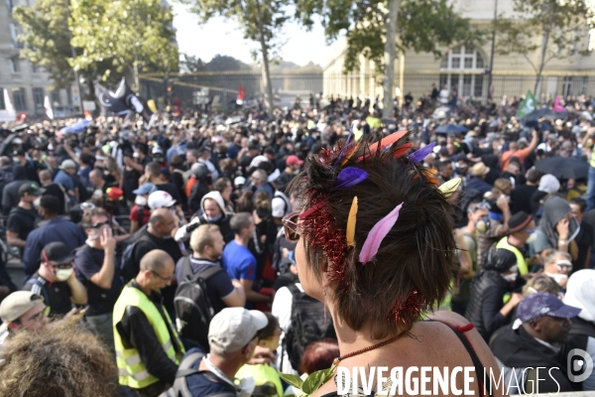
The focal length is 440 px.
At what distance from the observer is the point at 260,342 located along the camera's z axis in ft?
9.64

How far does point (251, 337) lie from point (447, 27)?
87.8 feet

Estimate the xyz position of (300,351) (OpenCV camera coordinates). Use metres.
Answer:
(0.02, 1.01, 2.91)

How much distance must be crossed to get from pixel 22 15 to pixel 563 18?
135 ft

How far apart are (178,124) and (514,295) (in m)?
18.1

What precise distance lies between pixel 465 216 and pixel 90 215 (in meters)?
4.88

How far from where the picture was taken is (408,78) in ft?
108

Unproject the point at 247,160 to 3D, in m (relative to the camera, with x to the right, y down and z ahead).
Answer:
(-1.03, -0.79, 9.03)

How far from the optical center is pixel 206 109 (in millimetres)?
31906

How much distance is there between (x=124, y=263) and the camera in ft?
14.5

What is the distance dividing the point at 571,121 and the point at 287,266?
50.8 feet

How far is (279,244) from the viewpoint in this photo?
4.64m

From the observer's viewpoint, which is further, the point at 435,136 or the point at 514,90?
the point at 514,90

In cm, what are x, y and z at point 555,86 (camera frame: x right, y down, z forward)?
(1969, -850, 3347)

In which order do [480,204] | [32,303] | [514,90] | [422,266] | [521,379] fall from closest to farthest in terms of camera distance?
[422,266]
[521,379]
[32,303]
[480,204]
[514,90]

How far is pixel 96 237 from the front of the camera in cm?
420

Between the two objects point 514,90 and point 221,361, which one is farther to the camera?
point 514,90

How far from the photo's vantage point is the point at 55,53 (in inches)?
1505

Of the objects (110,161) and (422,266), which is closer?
(422,266)

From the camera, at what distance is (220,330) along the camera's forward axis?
8.06 ft

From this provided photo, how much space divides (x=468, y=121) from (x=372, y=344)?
16.2m

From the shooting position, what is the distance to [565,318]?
255 centimetres

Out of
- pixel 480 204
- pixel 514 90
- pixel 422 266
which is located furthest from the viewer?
pixel 514 90
